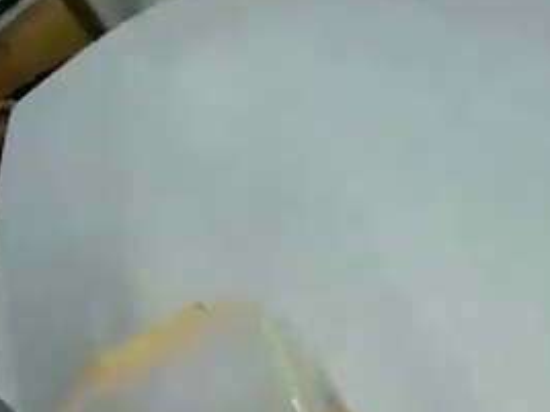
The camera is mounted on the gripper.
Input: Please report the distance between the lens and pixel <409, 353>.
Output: 18.8 cm
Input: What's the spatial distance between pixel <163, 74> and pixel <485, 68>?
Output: 30.6 cm
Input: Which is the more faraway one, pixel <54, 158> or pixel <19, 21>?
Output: pixel <19, 21>
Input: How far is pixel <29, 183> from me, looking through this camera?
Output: 42.1 cm
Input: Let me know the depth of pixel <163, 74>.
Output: 43.4 cm
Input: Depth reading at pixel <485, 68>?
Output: 29.0 cm
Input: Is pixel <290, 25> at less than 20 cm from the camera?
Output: nope
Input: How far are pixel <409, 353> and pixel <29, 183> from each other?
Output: 41.6 cm
